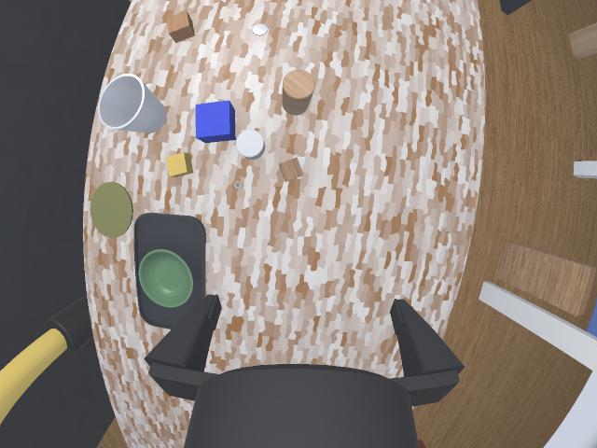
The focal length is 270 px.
the cube near 291,169 distance to camera ... 34.0 cm
the cup near 126,105 camera range ... 29.5 cm
farther from viewpoint the block near 179,164 vs the cylinder near 298,91 ... The block
